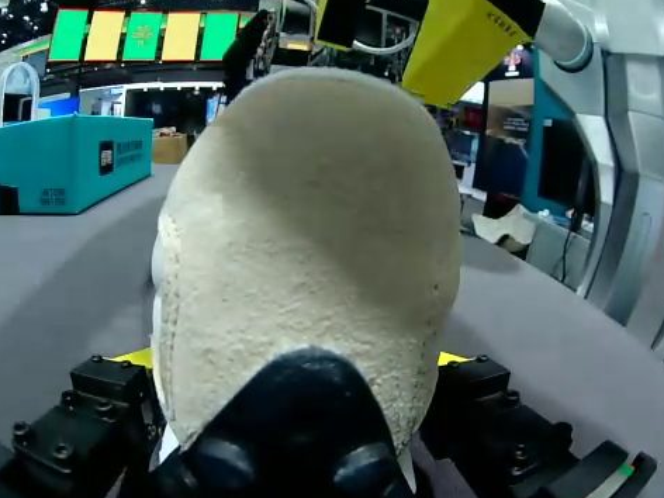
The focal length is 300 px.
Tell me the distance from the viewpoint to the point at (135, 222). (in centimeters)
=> 30.2 centimeters
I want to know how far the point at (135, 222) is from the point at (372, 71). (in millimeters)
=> 2709 millimeters
